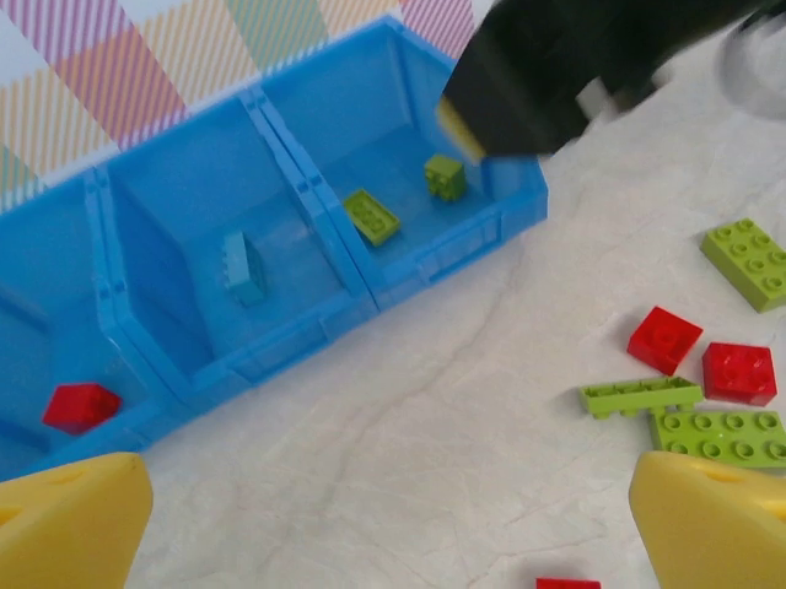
From the camera's angle, does the blue lego at (x=243, y=270) head right if it's pushed at the lime green lego at (x=741, y=250)?
Answer:
yes
Shove the lime green lego at (x=741, y=250) away from the red lego at (x=80, y=408): does it go right or left in this picture?
Answer:
right
Scanning the photo from top to bottom, which of the blue lego at (x=243, y=270) or the red lego at (x=80, y=408) would you reach first?
Answer:
the blue lego
If this photo were rotated 90 degrees counterclockwise, would the blue lego at (x=243, y=270) be below or above the red lego at (x=80, y=408)?
Answer:
above
Suppose a haze effect is added that grows stronger toward the top of the picture; which of the lime green lego at (x=741, y=250) or the red lego at (x=80, y=408) looks hazier?
Answer:
the lime green lego
